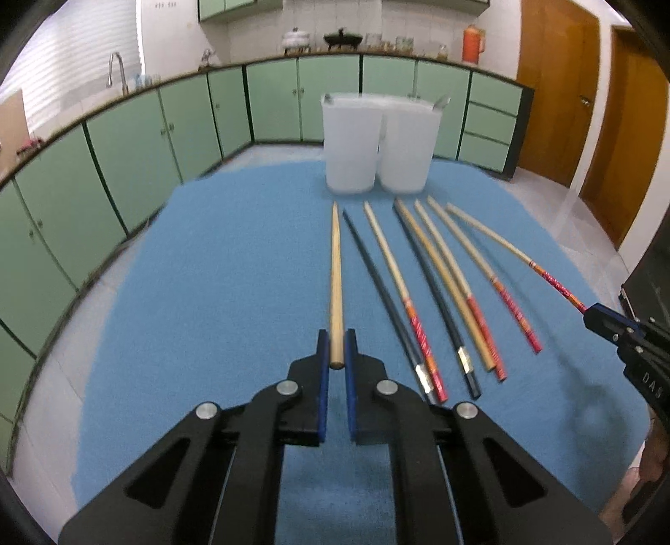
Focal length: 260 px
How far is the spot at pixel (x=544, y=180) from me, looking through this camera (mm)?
It's 1733mm away.
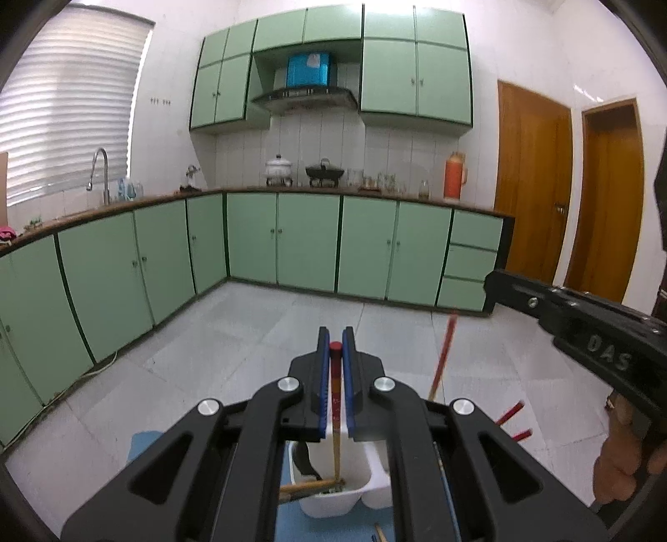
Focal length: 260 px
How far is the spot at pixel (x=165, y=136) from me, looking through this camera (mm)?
It's 1560mm away.
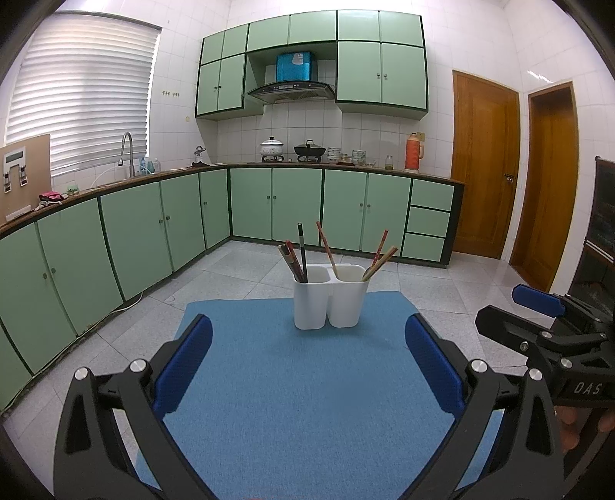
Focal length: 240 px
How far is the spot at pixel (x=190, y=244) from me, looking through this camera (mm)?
It's 1741mm away.
